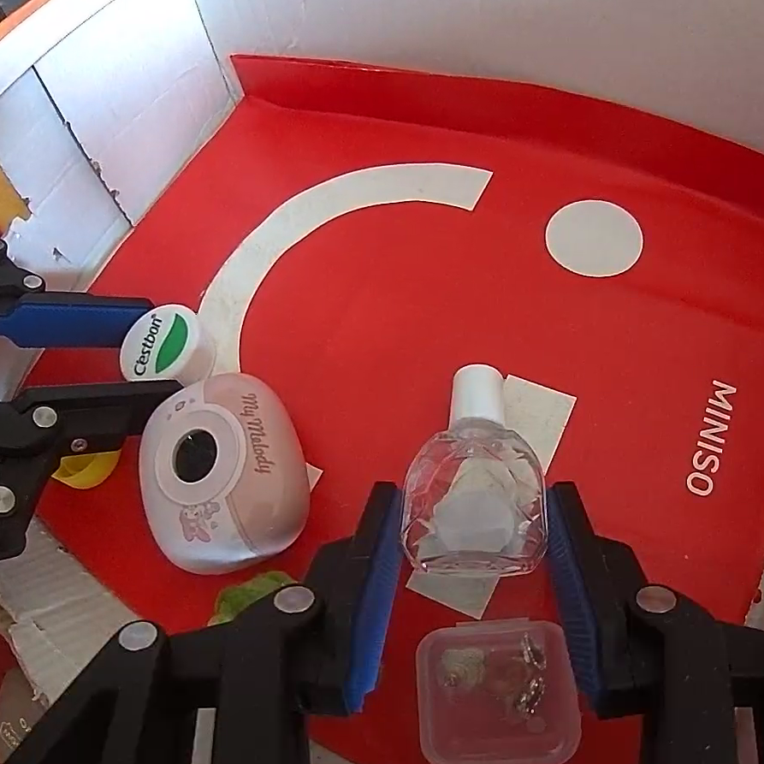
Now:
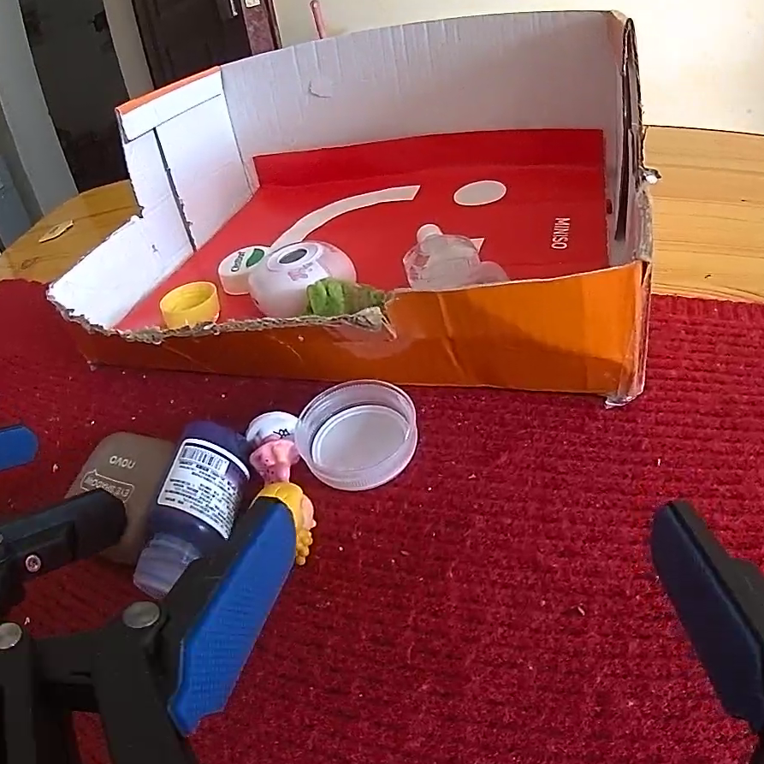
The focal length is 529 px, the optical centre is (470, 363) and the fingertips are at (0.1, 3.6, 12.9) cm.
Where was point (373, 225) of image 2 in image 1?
[389, 279]
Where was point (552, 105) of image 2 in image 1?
out of view
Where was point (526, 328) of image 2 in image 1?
out of view
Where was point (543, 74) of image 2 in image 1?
out of view
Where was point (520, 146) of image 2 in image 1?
[684, 152]
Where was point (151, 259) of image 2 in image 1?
[54, 270]
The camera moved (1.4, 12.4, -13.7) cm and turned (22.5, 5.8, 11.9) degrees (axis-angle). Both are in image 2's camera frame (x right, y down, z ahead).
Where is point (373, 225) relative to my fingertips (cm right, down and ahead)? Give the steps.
Same point in image 1: (389, 279)
Lens distortion: small
Corrected for the turn = (389, 279) rotated by (-22.5, -5.8, -11.9) degrees = (336, 514)
Shift in y = 514 − 225 = 289 px
Pixels from centre = 514 − 363 = 151 px
Depth = (focal length × move down − pixels from centre × move ahead) / shift = (529 × 12.4 − 151 × (-13.7)) / 289 = (6559.6 − (-2068.7)) / 289 = 8628.3 / 289 = 29.9 cm
Right of the camera ≈ -5.7 cm
Down from the camera ≈ -8.1 cm
Offset = (right, down, depth) − fingertips = (-5.7, -8.1, 29.9) − (0.1, 3.6, 12.9) = (-5.8, -11.7, 17.0) cm
If I closed now, would that point be between the fingertips? no
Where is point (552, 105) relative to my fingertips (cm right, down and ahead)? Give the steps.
Same point in image 1: out of view, so can't triangulate
Depth by eye ≈ 29.7 cm
Right of the camera ≈ 5.1 cm
Down from the camera ≈ -16.0 cm
Offset = (right, down, depth) − fingertips = (5.1, -16.0, 29.7) − (0.1, 3.6, 12.9) = (5.0, -19.6, 16.8) cm
If I closed now, would that point be between the fingertips? no
